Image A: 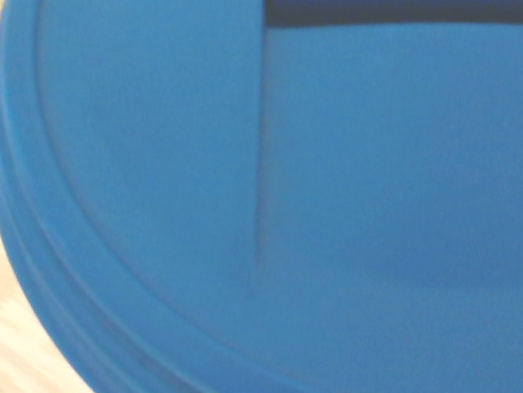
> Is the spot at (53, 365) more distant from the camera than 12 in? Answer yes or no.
yes
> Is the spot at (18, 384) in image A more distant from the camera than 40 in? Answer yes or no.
no
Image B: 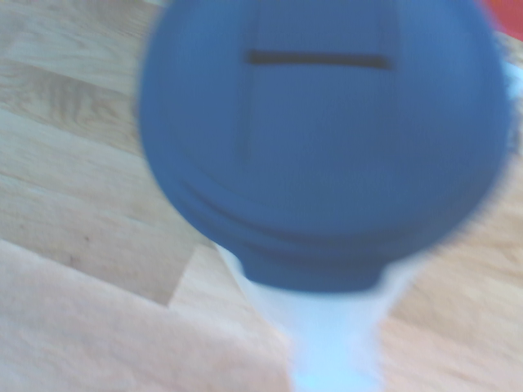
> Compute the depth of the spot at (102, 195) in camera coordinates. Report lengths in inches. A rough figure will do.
16
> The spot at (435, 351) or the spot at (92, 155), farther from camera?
spot at (92, 155)
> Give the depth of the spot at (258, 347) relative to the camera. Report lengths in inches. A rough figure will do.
13
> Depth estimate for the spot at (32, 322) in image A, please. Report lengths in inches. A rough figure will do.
19
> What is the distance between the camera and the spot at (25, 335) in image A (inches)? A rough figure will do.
19
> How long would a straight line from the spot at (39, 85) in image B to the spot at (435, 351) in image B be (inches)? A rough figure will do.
15
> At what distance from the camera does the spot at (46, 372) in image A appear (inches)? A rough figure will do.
19
